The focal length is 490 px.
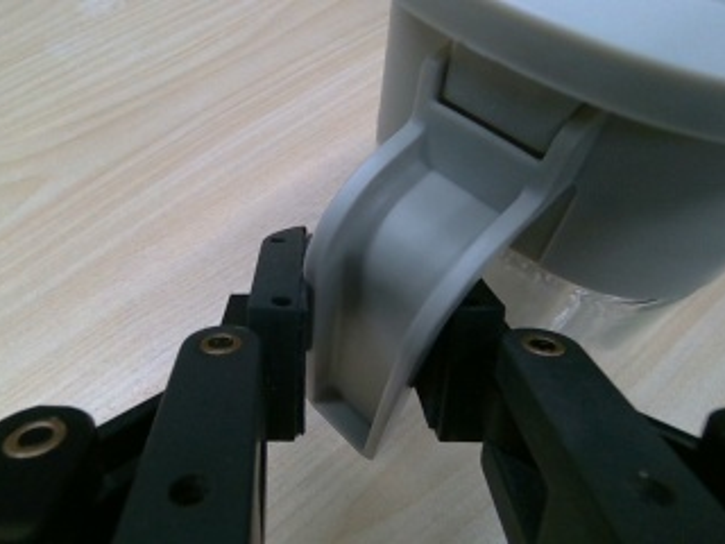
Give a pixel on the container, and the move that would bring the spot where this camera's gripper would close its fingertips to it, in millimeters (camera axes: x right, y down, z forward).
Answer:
(635, 137), offset (37, -12, -46)

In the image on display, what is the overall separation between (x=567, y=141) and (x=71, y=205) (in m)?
0.180

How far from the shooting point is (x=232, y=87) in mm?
216

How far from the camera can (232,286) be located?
164 mm

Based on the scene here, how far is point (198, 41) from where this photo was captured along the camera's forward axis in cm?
23.2

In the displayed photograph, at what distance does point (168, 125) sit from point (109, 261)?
69mm

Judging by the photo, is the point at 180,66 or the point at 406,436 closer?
the point at 406,436

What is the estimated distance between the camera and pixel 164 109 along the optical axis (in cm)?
20.8

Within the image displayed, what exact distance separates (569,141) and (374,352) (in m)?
0.047

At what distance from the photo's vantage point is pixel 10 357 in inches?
5.84

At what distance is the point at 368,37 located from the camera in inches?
9.28

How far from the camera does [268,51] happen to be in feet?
0.752

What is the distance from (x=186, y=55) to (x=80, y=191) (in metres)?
0.088

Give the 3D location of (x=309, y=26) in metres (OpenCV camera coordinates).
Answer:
(-0.027, -0.121, 0.240)

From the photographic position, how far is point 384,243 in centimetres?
8.3

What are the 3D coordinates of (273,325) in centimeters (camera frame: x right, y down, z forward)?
(-1.5, 0.9, 7.9)

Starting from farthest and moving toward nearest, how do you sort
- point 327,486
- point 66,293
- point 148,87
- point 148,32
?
point 148,32, point 148,87, point 66,293, point 327,486

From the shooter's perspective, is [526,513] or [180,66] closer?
[526,513]
